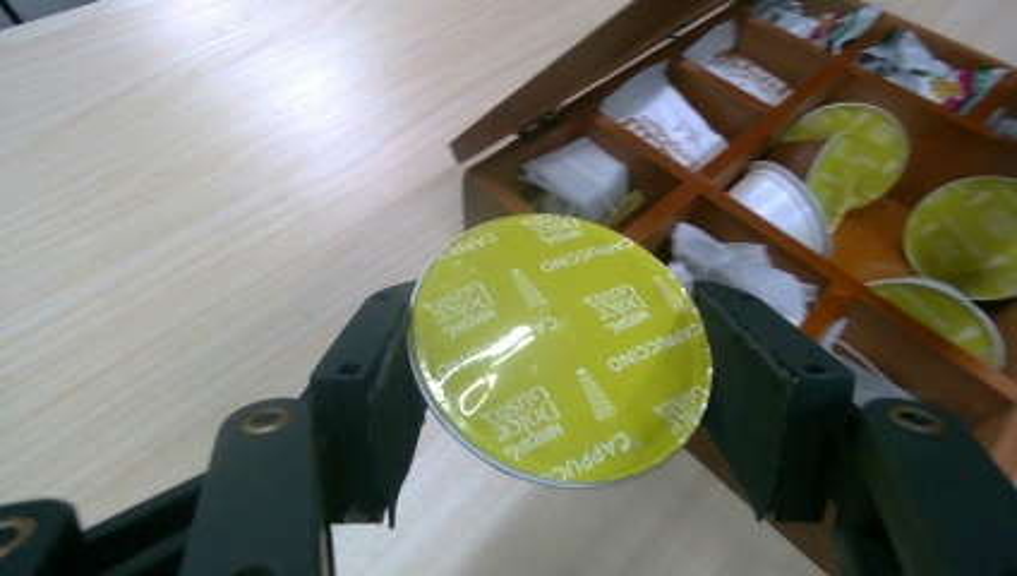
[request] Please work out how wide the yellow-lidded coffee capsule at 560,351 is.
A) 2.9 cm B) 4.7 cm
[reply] B
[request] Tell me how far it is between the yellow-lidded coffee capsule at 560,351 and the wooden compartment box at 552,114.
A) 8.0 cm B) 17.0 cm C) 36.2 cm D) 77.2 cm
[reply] B
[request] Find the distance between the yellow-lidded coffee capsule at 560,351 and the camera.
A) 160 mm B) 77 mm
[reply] B
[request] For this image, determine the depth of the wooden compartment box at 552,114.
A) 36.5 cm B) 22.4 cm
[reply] B
